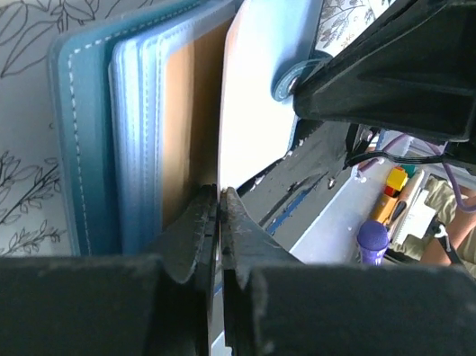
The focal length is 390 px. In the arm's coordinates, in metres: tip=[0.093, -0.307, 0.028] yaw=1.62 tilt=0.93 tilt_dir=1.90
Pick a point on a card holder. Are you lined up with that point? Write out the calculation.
Card holder: pixel (110, 126)
Going straight down, the gripper lands at: (178, 172)
Offset right in the image ≈ -0.039 m
Offset up in the image ≈ 0.052 m
Image right, in the arm's axes = (cos(yaw), sin(yaw)) = (cos(1.62), sin(1.62)) = (-0.049, 0.999)
Image up, in the arm's axes = (-sin(yaw), cos(yaw)) = (-0.999, -0.049)
Move = offset right × image right + offset up × image up = -0.039 × (-0.049, 0.999) + 0.052 × (-0.999, -0.049) = (-0.050, -0.042) m
Goal = tip + move = (0.093, -0.307) + (-0.050, -0.042) = (0.043, -0.349) m
Distance to move = √((-0.050)² + (-0.042)²) = 0.065 m
Lined up (within 0.02 m)? 0.065 ≥ 0.02, so no
